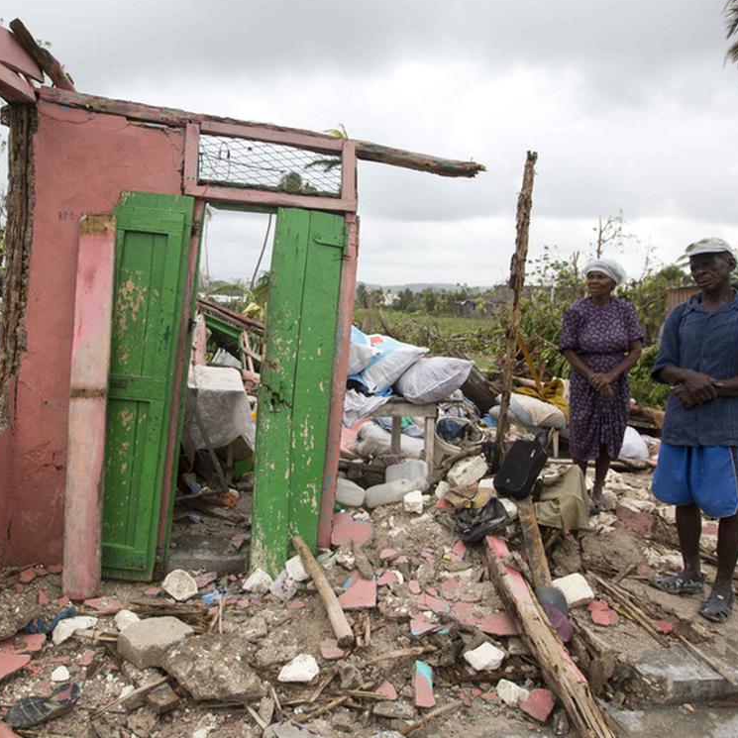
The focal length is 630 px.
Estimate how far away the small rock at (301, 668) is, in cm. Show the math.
Edge pixels: (280, 669), (320, 669)
Actual span ≈ 17.7 cm
Apparent span = 320 − 280 = 40 px
Depth = focal length × actual span ÷ apparent span = 630 × 17.7 ÷ 40 = 278.8 cm
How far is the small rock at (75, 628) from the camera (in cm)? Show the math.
Edge pixels: (51, 640), (97, 618)
Actual span ≈ 25.2 cm
Apparent span = √((97 − 51)² + (640 − 618)²) = 51 px
Depth = focal length × actual span ÷ apparent span = 630 × 25.2 ÷ 51 = 311.3 cm
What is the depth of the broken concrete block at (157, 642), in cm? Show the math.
Edge pixels: (117, 635), (192, 635)
Actual span ≈ 34.4 cm
Apparent span = 192 − 117 = 75 px
Depth = focal length × actual span ÷ apparent span = 630 × 34.4 ÷ 75 = 289.0 cm
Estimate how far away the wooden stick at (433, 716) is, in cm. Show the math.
Edge pixels: (401, 734), (460, 701)
Actual span ≈ 28.0 cm
Apparent span = √((460 − 401)² + (734 − 701)²) = 68 px
Depth = focal length × actual span ÷ apparent span = 630 × 28.0 ÷ 68 = 259.4 cm
